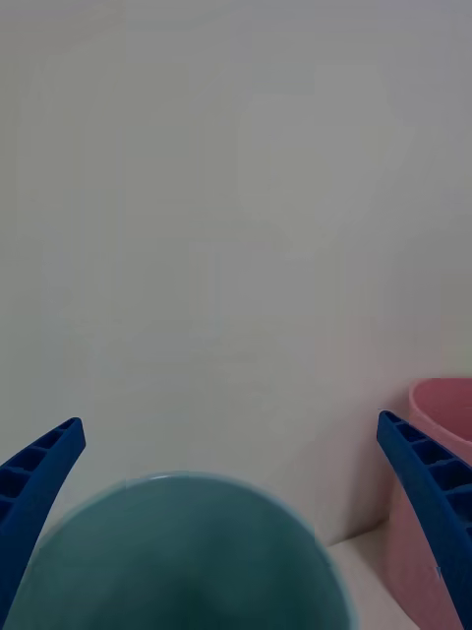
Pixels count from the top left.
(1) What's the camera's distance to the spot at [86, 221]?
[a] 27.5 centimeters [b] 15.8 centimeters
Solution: a
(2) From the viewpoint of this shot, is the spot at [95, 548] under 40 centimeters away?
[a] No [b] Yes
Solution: b
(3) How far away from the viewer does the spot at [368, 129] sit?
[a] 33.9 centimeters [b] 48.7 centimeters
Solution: a
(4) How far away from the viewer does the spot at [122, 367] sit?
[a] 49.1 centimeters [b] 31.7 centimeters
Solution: b
